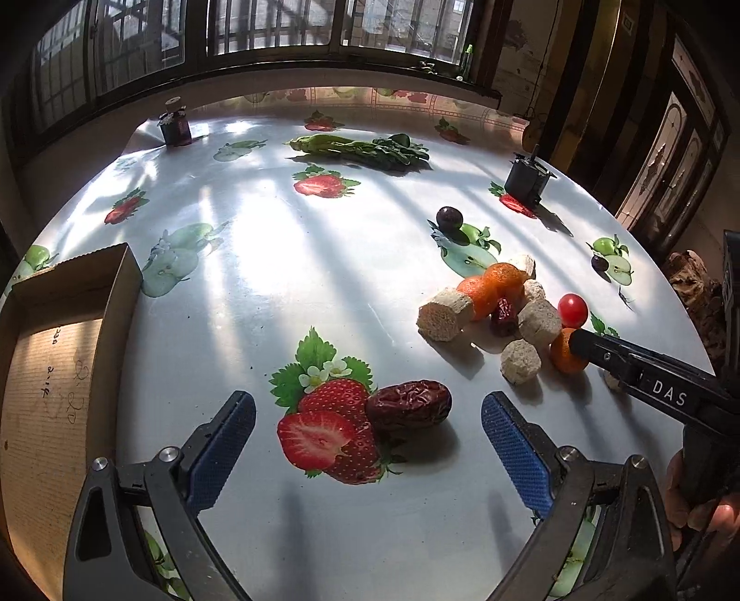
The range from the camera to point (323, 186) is 28.4 cm.
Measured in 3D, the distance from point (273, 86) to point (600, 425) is 127.3 cm.
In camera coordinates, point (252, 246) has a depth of 21.4 cm.
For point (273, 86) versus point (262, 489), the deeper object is point (273, 86).
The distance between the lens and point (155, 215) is 23.3 cm.
